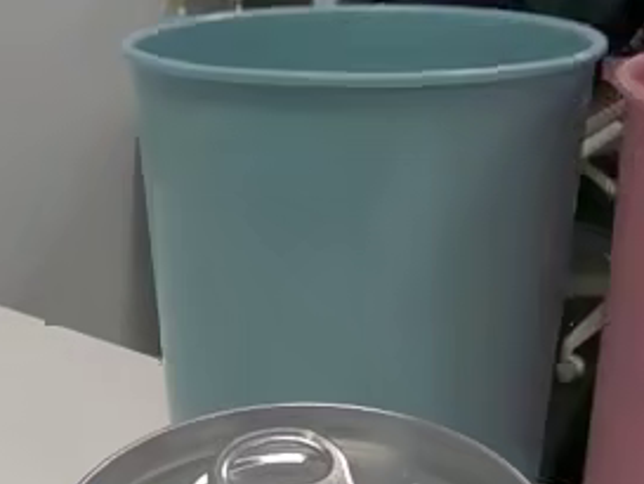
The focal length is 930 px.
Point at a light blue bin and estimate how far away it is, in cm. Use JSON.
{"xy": [390, 208], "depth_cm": 26.8}
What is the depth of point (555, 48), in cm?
34.0
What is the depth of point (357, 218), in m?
0.269
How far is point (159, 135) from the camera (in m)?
0.292
